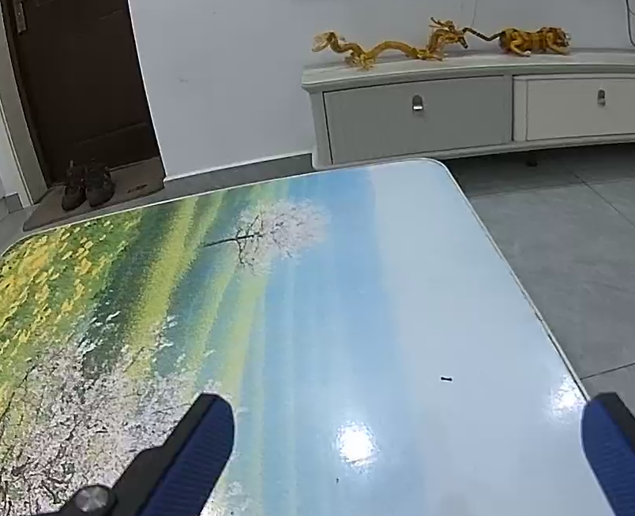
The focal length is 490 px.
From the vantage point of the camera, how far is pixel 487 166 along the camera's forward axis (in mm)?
1611

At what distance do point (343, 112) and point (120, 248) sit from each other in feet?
3.338

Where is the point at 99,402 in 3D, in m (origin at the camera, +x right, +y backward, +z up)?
(-0.154, -0.302, -0.097)

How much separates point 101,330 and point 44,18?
2.397 meters

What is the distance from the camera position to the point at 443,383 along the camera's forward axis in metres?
0.264

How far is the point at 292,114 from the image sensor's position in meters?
1.682

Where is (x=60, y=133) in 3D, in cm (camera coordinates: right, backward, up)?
(-141.2, -229.8, 65.1)

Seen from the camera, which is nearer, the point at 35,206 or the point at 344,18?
the point at 344,18

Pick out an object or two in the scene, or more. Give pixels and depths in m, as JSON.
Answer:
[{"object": "landscape-printed table", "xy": [226, 331], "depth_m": 0.344}]

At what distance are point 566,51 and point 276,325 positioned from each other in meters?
1.554

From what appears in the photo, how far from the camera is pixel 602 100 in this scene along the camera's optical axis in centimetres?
134.0

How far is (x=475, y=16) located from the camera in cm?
147.8

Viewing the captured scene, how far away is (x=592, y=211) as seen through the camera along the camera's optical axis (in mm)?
1260

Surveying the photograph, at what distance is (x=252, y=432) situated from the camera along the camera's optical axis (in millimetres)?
261

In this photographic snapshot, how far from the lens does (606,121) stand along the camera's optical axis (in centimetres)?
137.7

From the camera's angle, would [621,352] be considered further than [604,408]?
Yes

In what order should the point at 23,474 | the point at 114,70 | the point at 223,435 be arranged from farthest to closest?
the point at 114,70 > the point at 23,474 > the point at 223,435

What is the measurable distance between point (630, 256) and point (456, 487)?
1121 mm
